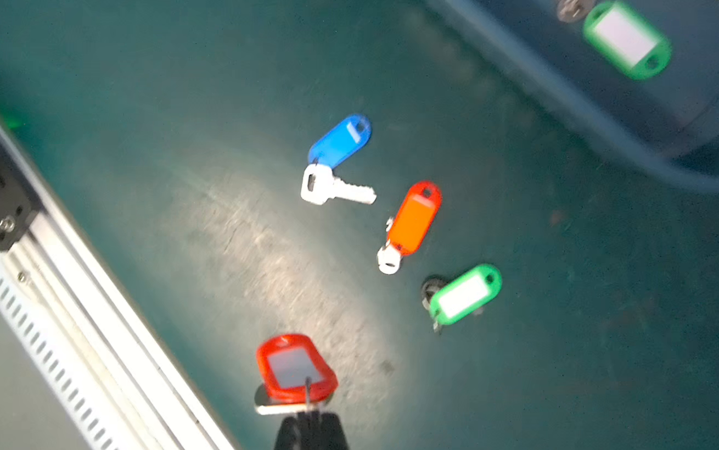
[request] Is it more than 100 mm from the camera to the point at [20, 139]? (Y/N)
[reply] Y
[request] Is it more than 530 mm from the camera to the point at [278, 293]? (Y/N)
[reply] N
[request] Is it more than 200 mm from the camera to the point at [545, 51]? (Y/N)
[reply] Y
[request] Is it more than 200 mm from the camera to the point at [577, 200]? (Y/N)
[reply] Y
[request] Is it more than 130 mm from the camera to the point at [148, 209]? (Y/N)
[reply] Y
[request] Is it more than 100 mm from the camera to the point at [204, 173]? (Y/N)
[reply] Y
